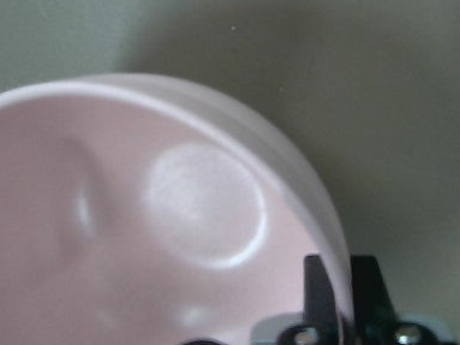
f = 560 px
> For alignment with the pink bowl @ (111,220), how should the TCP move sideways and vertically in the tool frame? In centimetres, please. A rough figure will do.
Left by 8 cm, then up by 1 cm
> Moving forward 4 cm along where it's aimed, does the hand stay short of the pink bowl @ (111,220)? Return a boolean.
False
